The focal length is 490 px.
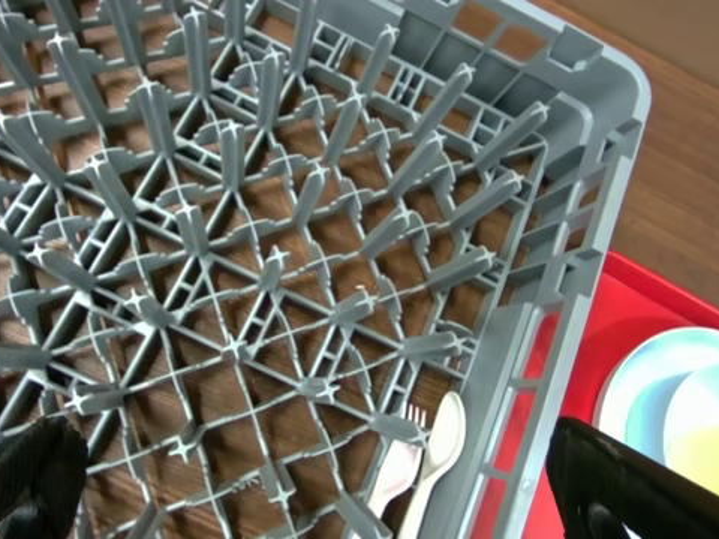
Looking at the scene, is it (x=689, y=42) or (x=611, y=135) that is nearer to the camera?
(x=611, y=135)

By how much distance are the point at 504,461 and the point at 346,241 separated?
190 millimetres

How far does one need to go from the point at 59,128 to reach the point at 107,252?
9.4 cm

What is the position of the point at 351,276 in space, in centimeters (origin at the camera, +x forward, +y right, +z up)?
(35.1, -0.7, -0.5)

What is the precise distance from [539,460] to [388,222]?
0.167 metres

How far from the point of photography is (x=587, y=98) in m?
0.356

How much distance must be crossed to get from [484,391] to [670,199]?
26.9 cm

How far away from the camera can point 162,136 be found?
11.76 inches

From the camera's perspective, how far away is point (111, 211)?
29.7 centimetres

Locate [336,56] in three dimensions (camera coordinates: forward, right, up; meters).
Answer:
(0.380, -0.019, 0.167)

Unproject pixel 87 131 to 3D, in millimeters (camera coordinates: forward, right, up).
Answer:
(327, -192, 98)

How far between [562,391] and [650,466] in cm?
20.0

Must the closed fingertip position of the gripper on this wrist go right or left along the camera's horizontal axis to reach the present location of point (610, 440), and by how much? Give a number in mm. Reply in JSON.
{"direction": "right", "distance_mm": 50}

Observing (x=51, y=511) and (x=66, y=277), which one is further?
(x=66, y=277)

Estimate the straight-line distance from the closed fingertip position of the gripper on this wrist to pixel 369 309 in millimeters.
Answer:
225

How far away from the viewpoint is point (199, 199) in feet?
1.078

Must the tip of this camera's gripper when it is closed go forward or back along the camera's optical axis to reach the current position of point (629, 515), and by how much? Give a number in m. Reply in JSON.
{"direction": "back", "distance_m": 0.020}

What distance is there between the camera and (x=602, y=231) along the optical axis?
0.290 metres

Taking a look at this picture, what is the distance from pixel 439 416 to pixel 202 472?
0.155 m

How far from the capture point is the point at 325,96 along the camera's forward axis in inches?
13.88

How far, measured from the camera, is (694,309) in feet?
1.330

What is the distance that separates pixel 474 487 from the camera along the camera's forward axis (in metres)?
0.278

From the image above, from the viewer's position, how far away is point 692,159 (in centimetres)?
45.9

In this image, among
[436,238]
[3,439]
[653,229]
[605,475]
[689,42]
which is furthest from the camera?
[689,42]

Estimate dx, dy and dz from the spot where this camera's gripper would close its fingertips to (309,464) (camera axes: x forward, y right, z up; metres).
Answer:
(0.220, -0.024, -0.094)

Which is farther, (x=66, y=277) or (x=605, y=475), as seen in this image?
(x=66, y=277)

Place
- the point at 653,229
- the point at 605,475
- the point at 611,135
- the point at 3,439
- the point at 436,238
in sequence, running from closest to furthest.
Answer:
the point at 605,475 → the point at 3,439 → the point at 611,135 → the point at 436,238 → the point at 653,229
